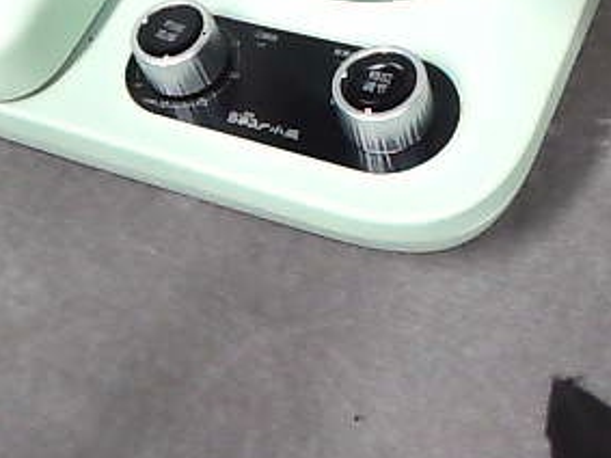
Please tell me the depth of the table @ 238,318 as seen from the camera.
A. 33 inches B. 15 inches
B
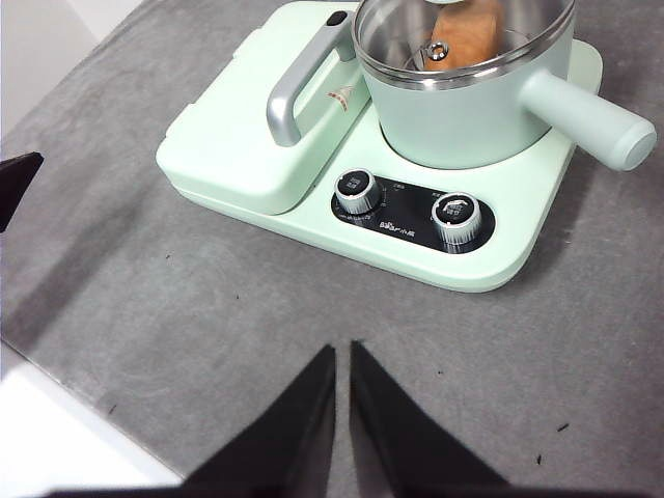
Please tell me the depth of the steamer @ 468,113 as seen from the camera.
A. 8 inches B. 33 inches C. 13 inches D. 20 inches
C
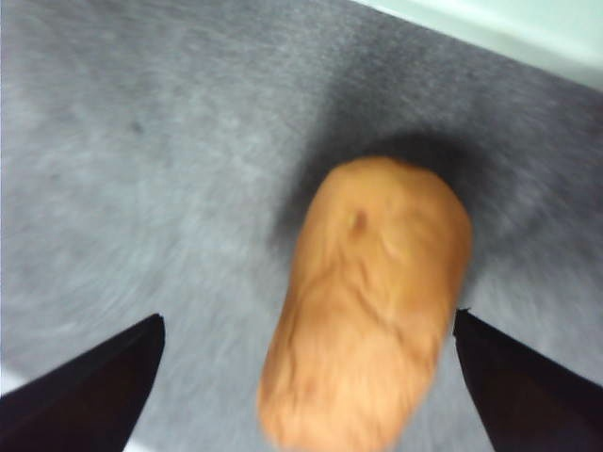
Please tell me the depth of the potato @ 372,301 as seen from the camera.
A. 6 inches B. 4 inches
B
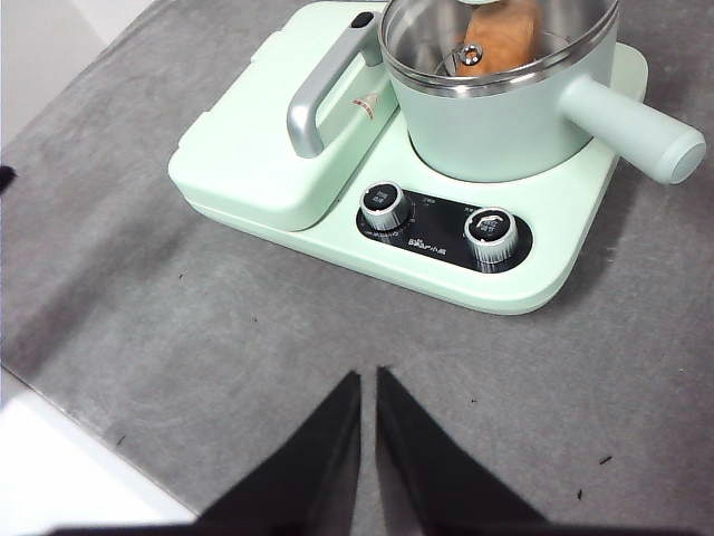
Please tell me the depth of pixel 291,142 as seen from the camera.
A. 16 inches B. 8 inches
A
